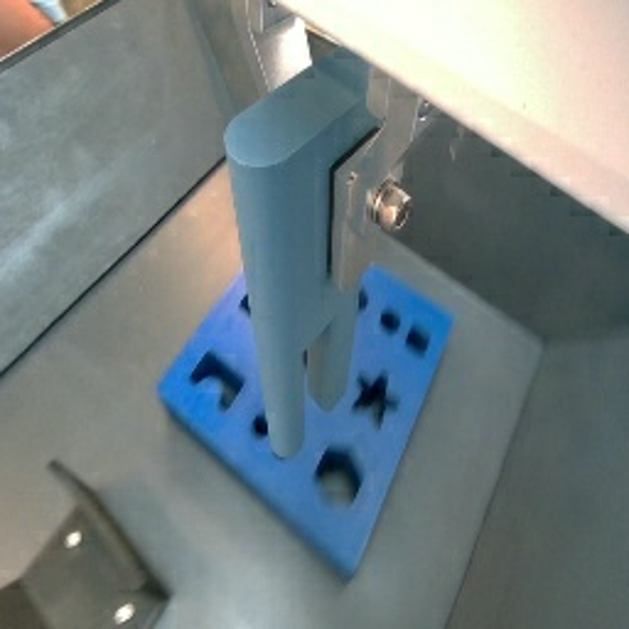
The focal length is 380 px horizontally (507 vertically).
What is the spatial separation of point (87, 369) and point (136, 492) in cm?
13.5

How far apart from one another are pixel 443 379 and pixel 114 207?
0.454m

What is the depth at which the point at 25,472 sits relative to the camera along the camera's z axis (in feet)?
1.304

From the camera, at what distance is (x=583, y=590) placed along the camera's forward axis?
28.9 centimetres

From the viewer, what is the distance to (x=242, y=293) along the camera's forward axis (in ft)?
1.428

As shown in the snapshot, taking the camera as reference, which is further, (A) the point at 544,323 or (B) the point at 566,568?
(A) the point at 544,323

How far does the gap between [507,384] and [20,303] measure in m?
0.579

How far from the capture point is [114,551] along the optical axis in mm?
314

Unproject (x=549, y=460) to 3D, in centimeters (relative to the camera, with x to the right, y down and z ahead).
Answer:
(23.5, 10.7, 37.0)

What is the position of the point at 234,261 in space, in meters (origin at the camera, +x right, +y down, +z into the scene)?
(-0.098, -0.054, 0.519)

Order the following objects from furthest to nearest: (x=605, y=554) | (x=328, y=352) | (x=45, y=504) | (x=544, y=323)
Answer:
(x=544, y=323), (x=45, y=504), (x=605, y=554), (x=328, y=352)

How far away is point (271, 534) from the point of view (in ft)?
1.232

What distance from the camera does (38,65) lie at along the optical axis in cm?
46.2

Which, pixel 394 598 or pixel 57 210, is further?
pixel 57 210

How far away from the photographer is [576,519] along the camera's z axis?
322 millimetres

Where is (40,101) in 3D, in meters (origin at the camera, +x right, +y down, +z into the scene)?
(-0.326, -0.195, 0.463)

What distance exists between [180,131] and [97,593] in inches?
17.76

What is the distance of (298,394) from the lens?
0.583ft

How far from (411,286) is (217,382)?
26.3 centimetres

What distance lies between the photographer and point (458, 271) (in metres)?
0.500

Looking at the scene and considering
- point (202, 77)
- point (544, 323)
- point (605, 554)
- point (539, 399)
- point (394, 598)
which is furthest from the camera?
point (202, 77)

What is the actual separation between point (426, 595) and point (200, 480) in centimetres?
23.6

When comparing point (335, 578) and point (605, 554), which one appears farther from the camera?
point (335, 578)
